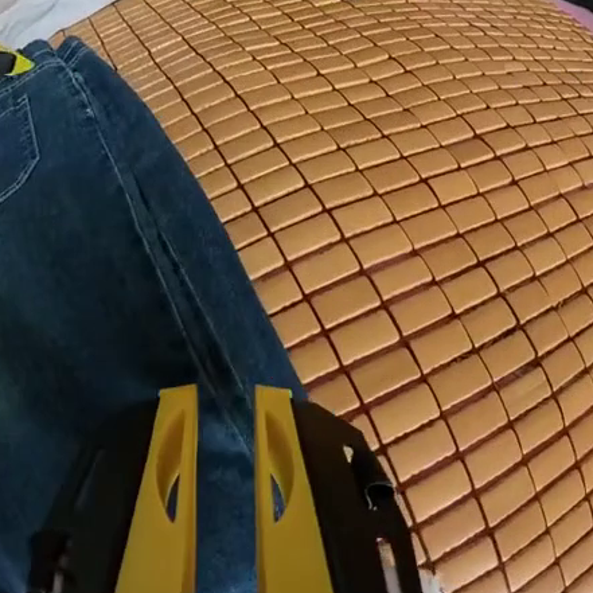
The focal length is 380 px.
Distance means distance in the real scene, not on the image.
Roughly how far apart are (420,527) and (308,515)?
148 millimetres

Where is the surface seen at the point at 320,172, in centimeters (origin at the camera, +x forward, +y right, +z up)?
(27.3, 1.9, 8.9)

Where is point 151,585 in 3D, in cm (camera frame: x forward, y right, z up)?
(5.0, -2.4, -5.0)

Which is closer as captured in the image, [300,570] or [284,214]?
[300,570]

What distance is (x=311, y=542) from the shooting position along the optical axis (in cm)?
6.3

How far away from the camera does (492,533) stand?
17.7 cm

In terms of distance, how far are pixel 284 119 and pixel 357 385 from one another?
0.717 ft

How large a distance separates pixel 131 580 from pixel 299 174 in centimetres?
26.3

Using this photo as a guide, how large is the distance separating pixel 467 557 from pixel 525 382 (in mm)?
111

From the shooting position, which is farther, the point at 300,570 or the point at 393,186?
the point at 393,186

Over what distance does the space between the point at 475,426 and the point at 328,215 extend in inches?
6.28

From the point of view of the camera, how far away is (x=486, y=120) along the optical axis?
31.4cm

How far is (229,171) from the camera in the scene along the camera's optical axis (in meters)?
0.272

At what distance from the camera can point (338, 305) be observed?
0.228 m

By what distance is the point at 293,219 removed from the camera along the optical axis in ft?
0.833

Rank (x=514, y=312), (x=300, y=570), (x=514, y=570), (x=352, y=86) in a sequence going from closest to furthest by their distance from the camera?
(x=300, y=570) → (x=514, y=570) → (x=514, y=312) → (x=352, y=86)

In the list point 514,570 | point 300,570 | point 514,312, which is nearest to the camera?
point 300,570

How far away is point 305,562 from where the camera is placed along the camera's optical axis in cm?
5.9

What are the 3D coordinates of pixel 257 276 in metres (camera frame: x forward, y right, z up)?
(0.237, -0.024, 0.013)

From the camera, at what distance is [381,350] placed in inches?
8.58

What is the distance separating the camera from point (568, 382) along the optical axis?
0.219 m

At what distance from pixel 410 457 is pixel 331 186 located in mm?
183

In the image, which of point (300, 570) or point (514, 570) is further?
point (514, 570)
